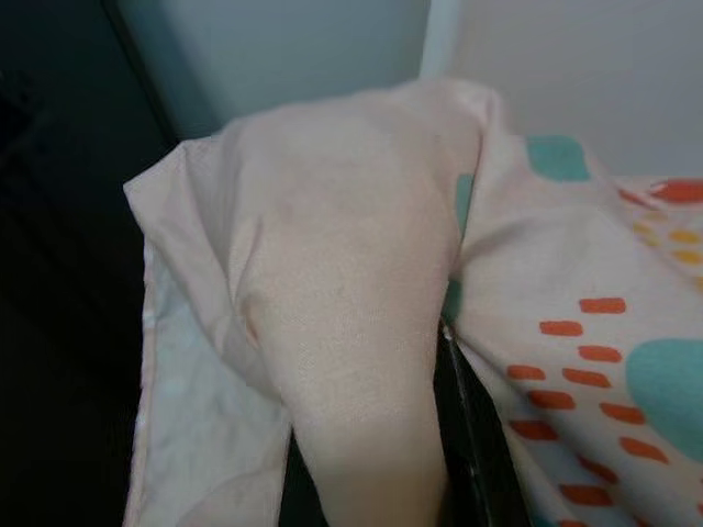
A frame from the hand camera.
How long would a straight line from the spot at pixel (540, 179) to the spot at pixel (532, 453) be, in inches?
approx. 2.6 inches
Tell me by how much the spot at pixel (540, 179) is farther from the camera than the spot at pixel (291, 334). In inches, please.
approx. 1.8 inches
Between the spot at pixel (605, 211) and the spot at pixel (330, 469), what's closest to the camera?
the spot at pixel (330, 469)
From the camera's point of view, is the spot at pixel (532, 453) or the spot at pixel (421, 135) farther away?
the spot at pixel (421, 135)
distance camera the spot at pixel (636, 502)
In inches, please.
approx. 2.8 inches
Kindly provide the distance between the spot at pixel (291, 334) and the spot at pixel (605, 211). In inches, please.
approx. 3.3 inches
